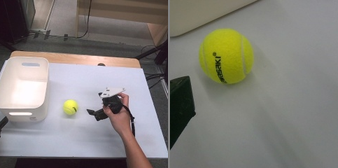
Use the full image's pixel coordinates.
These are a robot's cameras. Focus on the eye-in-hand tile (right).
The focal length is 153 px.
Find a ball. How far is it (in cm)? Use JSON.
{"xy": [226, 55], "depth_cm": 16.0}
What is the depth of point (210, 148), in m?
0.168
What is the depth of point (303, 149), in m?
0.166
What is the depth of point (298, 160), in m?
0.161
